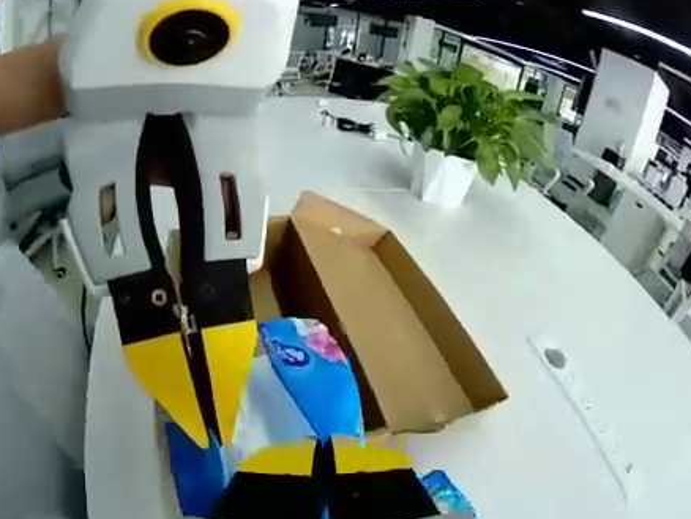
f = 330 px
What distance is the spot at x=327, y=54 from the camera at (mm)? Approximately 5503 mm
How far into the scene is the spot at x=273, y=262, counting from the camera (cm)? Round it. Approximately 44 cm
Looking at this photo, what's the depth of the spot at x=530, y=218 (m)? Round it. Approximately 0.79 m
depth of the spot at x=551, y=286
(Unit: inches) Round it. Approximately 22 in
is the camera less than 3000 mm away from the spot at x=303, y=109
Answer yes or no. Yes
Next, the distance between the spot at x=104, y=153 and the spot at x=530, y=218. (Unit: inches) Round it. Approximately 36 in
